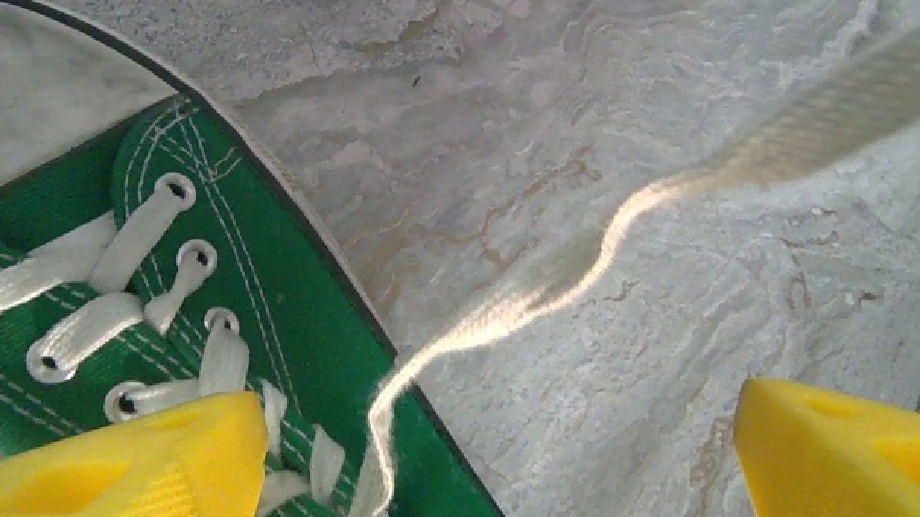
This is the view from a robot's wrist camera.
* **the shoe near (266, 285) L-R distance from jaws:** Left: 6 centimeters
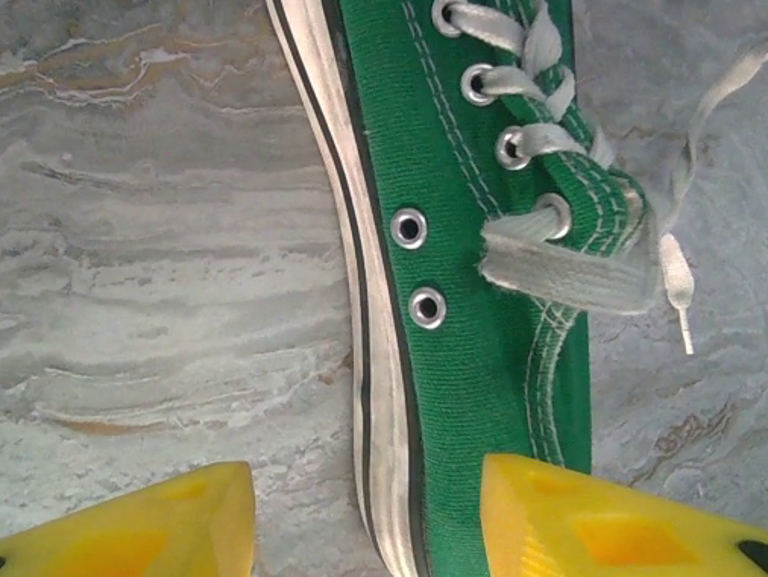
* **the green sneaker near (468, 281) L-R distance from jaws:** Right: 2 centimeters
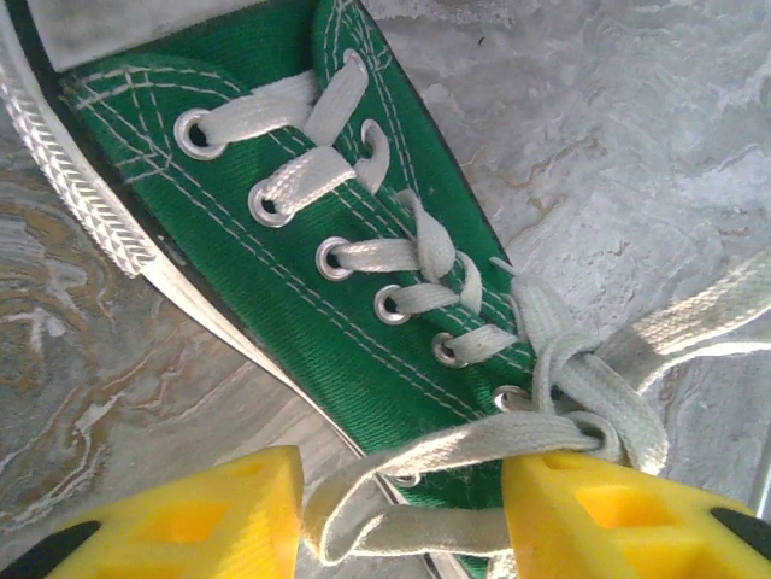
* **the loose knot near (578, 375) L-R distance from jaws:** Right: 3 centimeters
